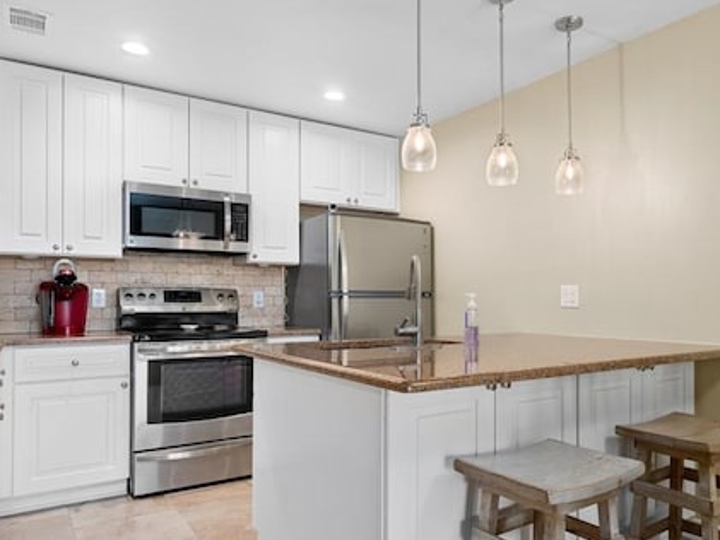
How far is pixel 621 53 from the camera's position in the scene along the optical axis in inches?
113

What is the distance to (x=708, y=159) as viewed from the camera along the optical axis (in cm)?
243

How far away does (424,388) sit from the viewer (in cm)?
140

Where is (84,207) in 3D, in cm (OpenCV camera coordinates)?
(-160, -36, 355)

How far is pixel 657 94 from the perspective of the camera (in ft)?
8.77

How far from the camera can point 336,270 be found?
151 inches

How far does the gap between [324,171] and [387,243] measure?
29.6 inches

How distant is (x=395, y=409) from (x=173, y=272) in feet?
9.27

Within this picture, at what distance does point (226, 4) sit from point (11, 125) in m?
1.52

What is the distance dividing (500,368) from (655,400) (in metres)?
1.16

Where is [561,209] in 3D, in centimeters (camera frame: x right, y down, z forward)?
(118, -35, 317)

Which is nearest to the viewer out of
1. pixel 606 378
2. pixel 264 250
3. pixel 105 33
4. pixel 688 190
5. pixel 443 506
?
pixel 443 506

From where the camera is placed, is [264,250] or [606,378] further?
[264,250]

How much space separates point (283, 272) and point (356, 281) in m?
0.80

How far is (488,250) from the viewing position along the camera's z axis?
147 inches

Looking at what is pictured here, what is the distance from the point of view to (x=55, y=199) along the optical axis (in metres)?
3.47

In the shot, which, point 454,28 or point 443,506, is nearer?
point 443,506

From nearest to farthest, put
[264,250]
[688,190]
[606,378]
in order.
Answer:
[606,378]
[688,190]
[264,250]

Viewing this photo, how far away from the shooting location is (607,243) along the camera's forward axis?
9.46ft

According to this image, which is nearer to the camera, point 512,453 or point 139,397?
point 512,453

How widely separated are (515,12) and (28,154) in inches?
108

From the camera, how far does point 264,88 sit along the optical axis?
3673 mm

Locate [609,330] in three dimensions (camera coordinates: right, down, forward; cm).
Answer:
(132, 32, 284)
